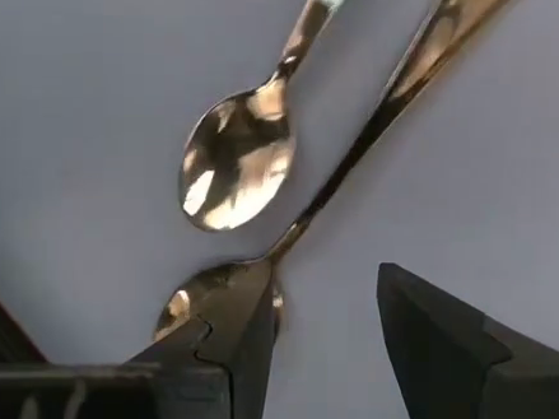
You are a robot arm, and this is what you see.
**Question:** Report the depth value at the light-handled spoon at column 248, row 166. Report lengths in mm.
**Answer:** Around 126 mm.

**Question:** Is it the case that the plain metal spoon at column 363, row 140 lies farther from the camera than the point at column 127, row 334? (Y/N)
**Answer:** N

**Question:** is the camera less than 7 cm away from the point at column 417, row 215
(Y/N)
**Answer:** N

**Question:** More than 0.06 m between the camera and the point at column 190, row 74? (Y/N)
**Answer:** Y

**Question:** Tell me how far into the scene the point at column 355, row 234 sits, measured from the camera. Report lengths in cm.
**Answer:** Approximately 13.9 cm.

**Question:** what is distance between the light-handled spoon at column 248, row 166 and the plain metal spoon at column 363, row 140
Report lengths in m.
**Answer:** roughly 0.036 m

